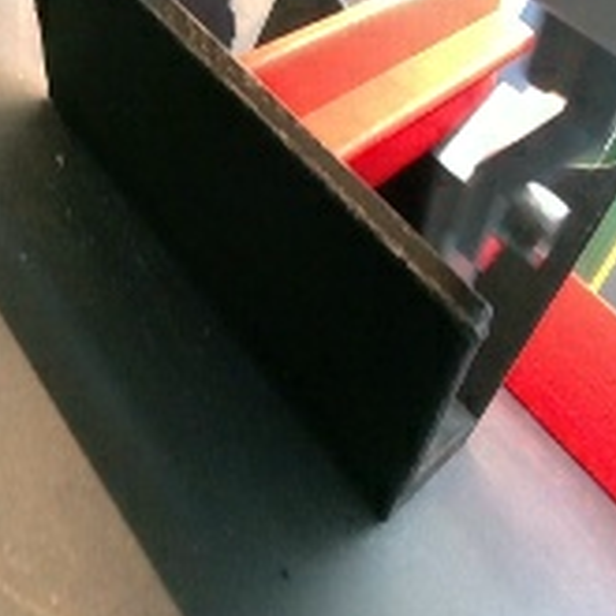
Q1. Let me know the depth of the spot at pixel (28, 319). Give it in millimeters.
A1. 82 mm

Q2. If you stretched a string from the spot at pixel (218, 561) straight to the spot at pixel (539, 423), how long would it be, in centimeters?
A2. 23.3 cm

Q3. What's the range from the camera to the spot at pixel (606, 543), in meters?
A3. 0.204 m

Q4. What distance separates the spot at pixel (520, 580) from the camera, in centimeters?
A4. 13.4 cm

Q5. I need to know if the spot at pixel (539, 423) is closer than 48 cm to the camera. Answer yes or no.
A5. Yes

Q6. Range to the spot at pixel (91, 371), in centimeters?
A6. 8.4 cm

